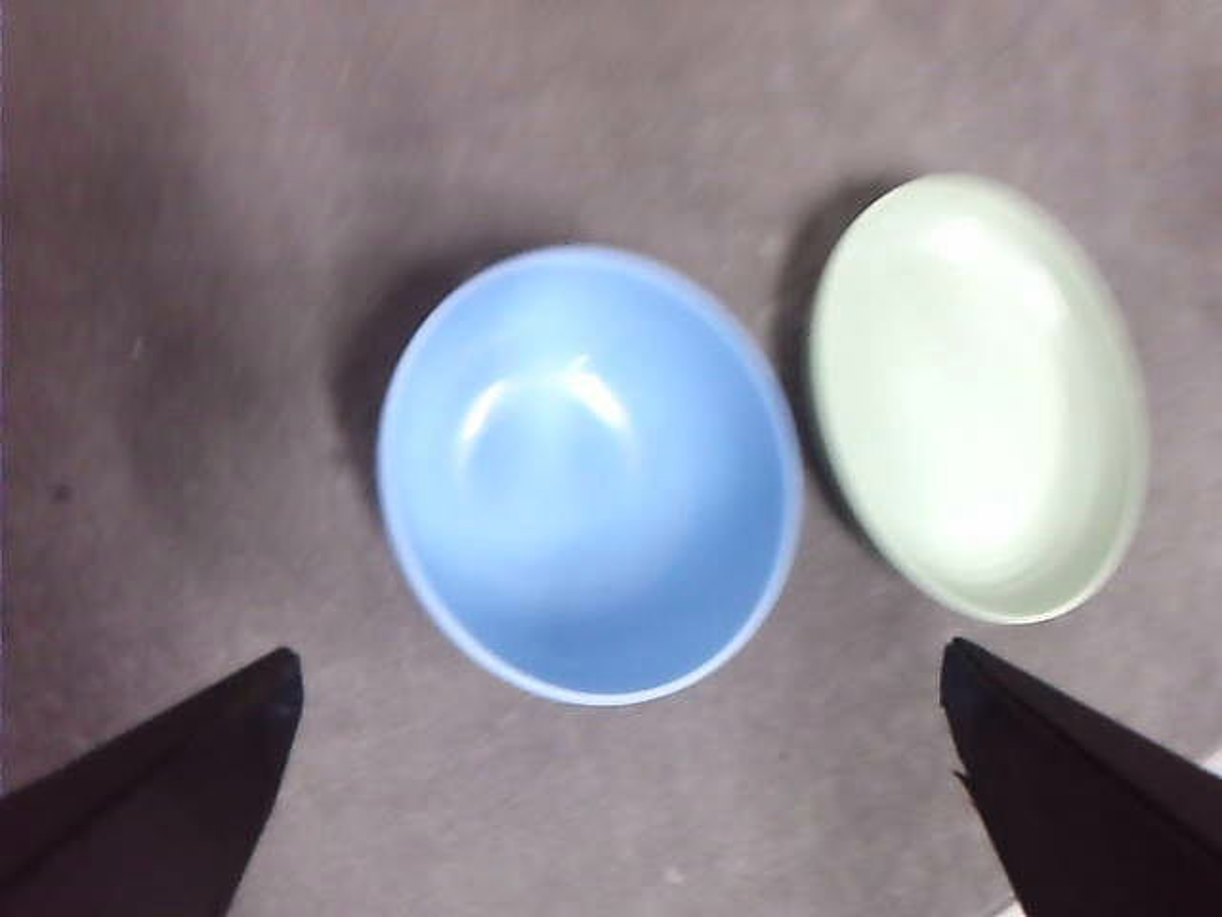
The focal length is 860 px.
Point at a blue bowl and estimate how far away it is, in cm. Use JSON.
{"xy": [592, 467], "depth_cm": 31.1}
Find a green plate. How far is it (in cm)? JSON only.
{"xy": [978, 381], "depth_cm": 41.0}
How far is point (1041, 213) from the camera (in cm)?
46.1
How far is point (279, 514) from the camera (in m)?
0.267
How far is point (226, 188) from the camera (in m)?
0.276
